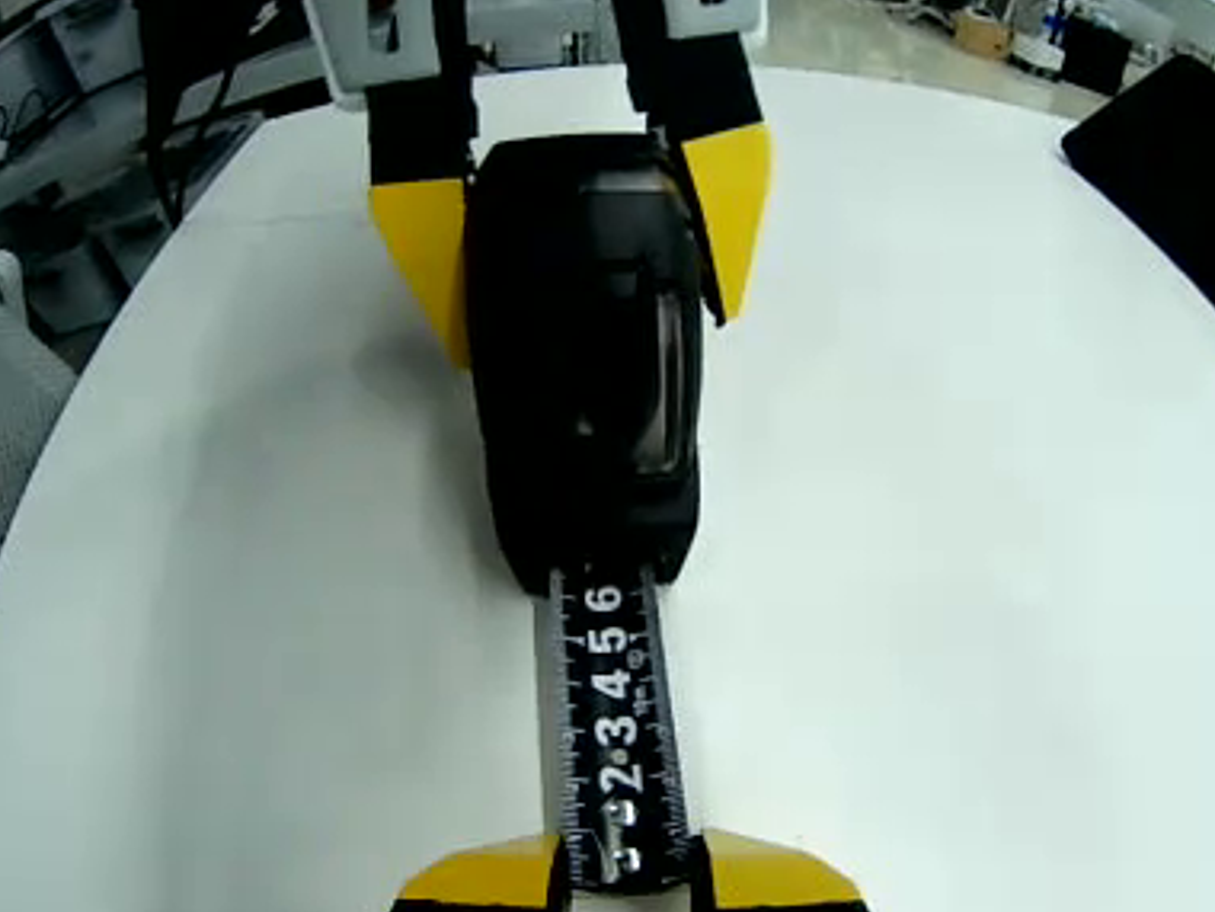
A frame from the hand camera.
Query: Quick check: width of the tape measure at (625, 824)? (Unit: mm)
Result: 23
